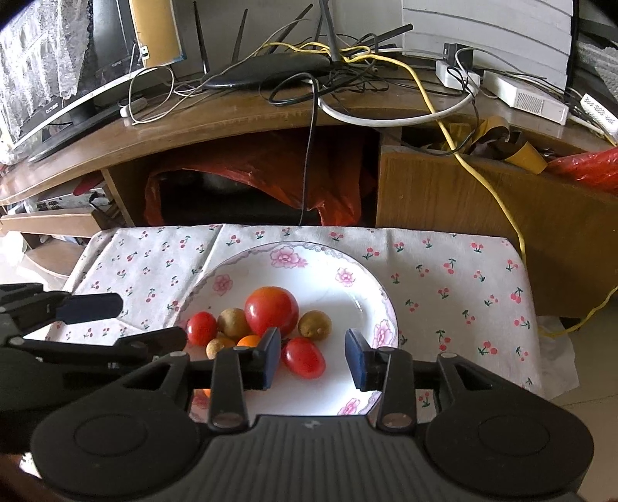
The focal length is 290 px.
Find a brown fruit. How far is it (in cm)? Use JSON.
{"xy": [314, 324], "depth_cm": 21.2}
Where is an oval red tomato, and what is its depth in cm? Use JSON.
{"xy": [202, 324], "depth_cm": 21.7}
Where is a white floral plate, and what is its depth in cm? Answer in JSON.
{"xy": [327, 281], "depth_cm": 25.2}
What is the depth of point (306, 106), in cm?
26.2
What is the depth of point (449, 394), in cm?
6.6
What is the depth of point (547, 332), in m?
0.455
